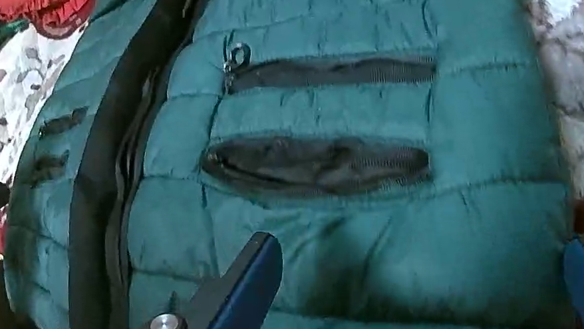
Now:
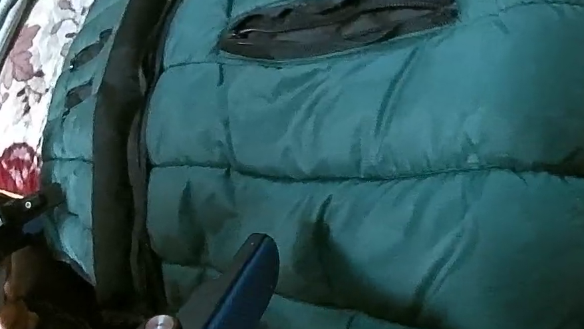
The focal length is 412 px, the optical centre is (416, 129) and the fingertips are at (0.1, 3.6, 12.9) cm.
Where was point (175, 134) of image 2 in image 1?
[159, 246]
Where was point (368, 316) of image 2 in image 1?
out of view
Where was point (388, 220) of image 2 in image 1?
out of view
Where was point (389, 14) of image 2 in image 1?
[367, 167]
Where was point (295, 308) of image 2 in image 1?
out of view
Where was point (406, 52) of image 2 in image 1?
[385, 215]
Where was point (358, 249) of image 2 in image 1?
out of view
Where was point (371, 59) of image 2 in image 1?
[353, 214]
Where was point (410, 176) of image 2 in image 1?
[392, 323]
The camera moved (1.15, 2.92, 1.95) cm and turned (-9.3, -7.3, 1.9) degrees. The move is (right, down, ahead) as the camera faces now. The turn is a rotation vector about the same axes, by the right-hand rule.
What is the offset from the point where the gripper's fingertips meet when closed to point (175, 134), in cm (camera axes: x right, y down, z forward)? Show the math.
Match in image 1: (159, 246)
Lens distortion: too large to triangulate
Depth ≈ 16.7 cm
Right of the camera ≈ -11.2 cm
Down from the camera ≈ 0.2 cm
From the fingertips = (right, down, depth) - fingertips = (-11.2, 0.2, 16.7) - (0.1, 3.6, 12.9) = (-11.3, -3.4, 3.8) cm
Is that point where the fingertips would close? no
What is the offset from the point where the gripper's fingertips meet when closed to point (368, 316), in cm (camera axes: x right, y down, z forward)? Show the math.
Match in image 1: out of view, so can't triangulate
Depth ≈ 11.4 cm
Right of the camera ≈ -1.5 cm
Down from the camera ≈ 5.6 cm
From the fingertips = (right, down, depth) - fingertips = (-1.5, 5.6, 11.4) - (0.1, 3.6, 12.9) = (-1.6, 2.0, -1.5) cm
Is that point where the fingertips would close? maybe
